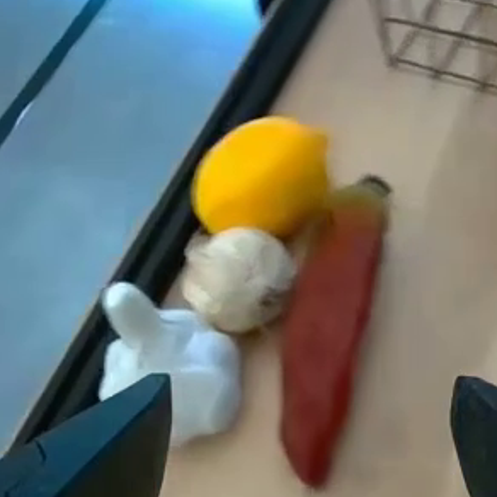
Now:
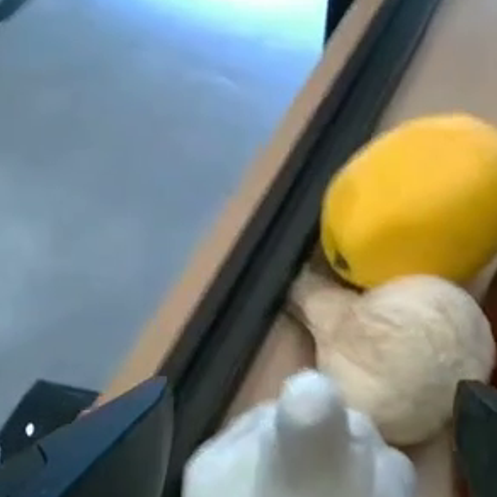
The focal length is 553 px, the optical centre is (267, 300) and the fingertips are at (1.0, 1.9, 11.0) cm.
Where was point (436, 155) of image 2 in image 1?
[250, 148]
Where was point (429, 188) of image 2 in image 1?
[243, 170]
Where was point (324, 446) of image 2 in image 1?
[132, 321]
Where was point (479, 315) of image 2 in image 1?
[270, 248]
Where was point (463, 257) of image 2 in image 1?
[272, 212]
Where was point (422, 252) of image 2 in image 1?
[243, 212]
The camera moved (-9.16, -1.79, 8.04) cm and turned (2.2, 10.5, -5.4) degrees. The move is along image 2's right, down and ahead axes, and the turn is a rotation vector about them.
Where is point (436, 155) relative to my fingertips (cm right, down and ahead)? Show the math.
Match in image 1: (250, 148)
Lens distortion: small
With the camera's turn undone = (250, 148) rotated by (-2.2, -10.5, 5.4) degrees = (161, 162)
Parallax in x = 161 - 436 = -275 px
Pixels from centre = 161 - 267 = -106 px
Depth = (focal length * move right - pixels from centre * move ahead) / parallax = (553 * (-9.16) - (-106) * 8.04) / (-275) = (-5065.48 - (-852.24)) / (-275) = -4213.24 / (-275) = 15.3 cm
Right of the camera = (x - centre x) * depth / focal length = (436 - 267) * 15.3 / 553 = 4.7 cm
Down from the camera = (y - centre y) * depth / focal length = (155 - 300) * 15.3 / 553 = -4.0 cm
From the fingertips = (right, down, depth) - fingertips = (4.7, -4.0, 15.3) - (1.0, 1.9, 11.0) = (3.7, -5.9, 4.3) cm
Between the fingers? no
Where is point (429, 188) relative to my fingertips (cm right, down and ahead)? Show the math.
Match in image 1: (243, 170)
Lens distortion: small
With the camera's turn undone = (243, 170) rotated by (-2.2, -10.5, 5.4) degrees = (152, 183)
Parallax in x = 152 - 429 = -277 px
Pixels from centre = 152 - 267 = -115 px
Depth = (focal length * move right - pixels from centre * move ahead) / parallax = (553 * (-9.16) - (-115) * 8.04) / (-277) = (-5065.48 - (-924.6)) / (-277) = -4140.88 / (-277) = 14.9 cm
Right of the camera = (x - centre x) * depth / focal length = (429 - 267) * 14.9 / 553 = 4.4 cm
Down from the camera = (y - centre y) * depth / focal length = (188 - 300) * 14.9 / 553 = -3.0 cm
From the fingertips = (right, down, depth) - fingertips = (4.4, -3.0, 14.9) - (1.0, 1.9, 11.0) = (3.4, -4.9, 3.9) cm
Between the fingers? no
